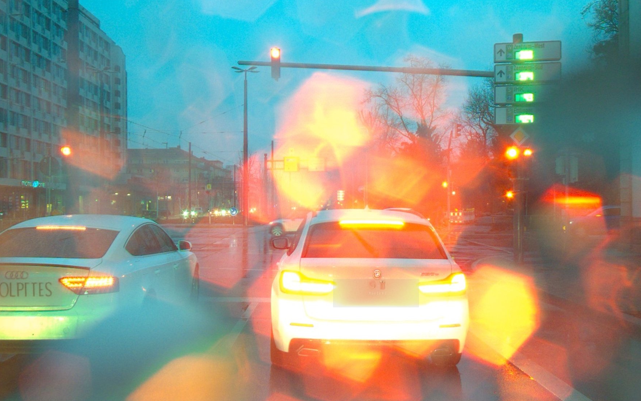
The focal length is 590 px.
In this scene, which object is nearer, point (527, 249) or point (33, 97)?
point (527, 249)

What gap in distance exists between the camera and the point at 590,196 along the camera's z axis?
15.8 meters

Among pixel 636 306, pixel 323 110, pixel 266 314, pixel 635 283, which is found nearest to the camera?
pixel 266 314

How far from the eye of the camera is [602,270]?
13336mm

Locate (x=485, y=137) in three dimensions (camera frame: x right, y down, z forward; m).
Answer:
(4.69, -1.71, 16.52)

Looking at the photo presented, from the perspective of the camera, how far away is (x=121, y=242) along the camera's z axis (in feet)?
18.9

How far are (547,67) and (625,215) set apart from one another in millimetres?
5635

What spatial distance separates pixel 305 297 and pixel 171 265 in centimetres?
262

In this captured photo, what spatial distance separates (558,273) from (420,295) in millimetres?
9720

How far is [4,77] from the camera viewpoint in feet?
236

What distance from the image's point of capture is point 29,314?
197 inches

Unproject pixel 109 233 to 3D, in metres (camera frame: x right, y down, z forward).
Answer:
(-1.96, 0.29, 5.46)

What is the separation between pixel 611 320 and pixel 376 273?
5.06 meters

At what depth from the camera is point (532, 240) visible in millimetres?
4743

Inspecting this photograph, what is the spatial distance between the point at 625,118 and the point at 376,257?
16.5 m

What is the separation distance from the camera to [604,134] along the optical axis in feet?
51.4

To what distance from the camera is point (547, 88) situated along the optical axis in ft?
52.6

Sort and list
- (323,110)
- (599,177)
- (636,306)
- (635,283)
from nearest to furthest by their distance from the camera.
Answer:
(636,306) → (635,283) → (599,177) → (323,110)

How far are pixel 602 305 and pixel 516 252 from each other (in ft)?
16.0

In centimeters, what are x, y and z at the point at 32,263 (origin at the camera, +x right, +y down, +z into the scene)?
(-248, 52, 510)

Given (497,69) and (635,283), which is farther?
(497,69)

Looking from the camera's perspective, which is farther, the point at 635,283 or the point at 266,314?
the point at 635,283

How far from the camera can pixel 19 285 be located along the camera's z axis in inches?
195
